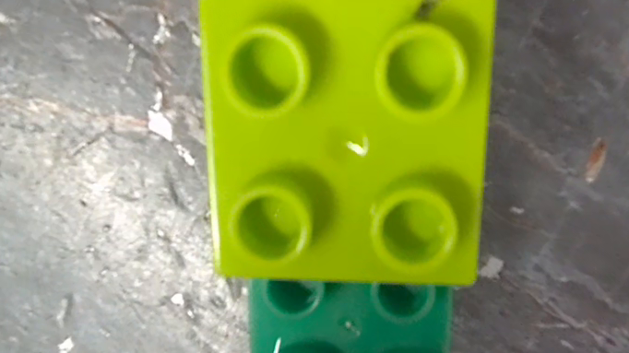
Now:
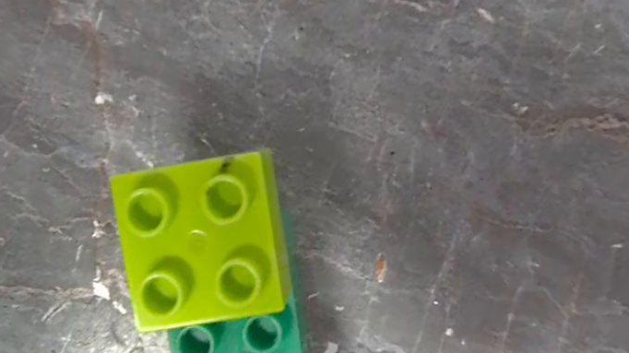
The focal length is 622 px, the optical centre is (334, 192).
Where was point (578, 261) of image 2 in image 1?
out of view
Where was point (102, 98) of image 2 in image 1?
out of view
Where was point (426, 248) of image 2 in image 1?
out of view
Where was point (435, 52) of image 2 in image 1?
out of view
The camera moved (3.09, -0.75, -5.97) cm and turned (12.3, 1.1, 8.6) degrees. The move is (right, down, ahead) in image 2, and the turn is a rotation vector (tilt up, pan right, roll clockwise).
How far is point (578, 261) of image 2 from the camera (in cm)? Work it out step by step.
Match in image 1: out of view, so can't triangulate
Estimated depth ≈ 16.5 cm
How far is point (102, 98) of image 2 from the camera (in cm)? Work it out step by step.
Match in image 1: out of view, so can't triangulate
Estimated depth ≈ 16.6 cm
